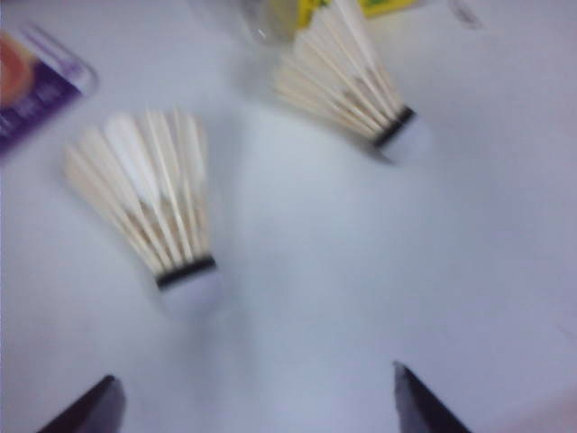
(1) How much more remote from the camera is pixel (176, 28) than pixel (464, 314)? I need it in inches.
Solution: 2.3 in
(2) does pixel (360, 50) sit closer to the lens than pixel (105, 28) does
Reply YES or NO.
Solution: YES
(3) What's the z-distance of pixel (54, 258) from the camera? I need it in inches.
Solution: 7.6 in
